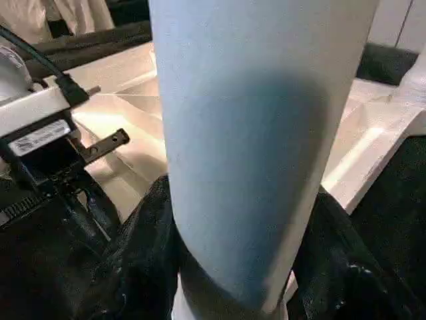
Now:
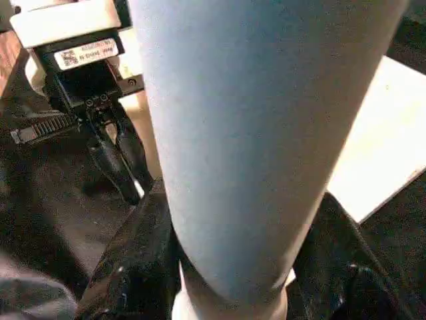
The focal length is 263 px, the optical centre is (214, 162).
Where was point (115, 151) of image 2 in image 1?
[88, 217]
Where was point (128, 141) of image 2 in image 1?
[99, 206]
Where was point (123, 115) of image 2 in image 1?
[91, 181]
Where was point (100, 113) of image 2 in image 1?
[67, 185]
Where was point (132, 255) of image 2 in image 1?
on the gripper
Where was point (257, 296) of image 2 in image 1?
on the gripper
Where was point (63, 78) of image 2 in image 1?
[24, 162]
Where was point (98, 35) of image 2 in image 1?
[49, 119]
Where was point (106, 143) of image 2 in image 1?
[77, 211]
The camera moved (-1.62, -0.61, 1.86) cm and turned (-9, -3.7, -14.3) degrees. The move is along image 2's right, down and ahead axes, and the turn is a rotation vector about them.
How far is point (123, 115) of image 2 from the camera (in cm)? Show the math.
Same point in image 1: (91, 181)
Lens distortion: small
Without the rotation = (91, 181) rotated by (9, 3.7, 14.3) degrees = (114, 112)
Parallax in x = 114 − 123 = -9 px, too small to triangulate
Estimated depth ≈ 20.7 cm
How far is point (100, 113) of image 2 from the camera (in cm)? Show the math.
Same point in image 1: (67, 185)
Lens distortion: small
Without the rotation = (67, 185) rotated by (9, 3.7, 14.3) degrees = (91, 110)
Parallax in x = 91 − 100 = -9 px, too small to triangulate
Estimated depth ≈ 19.4 cm
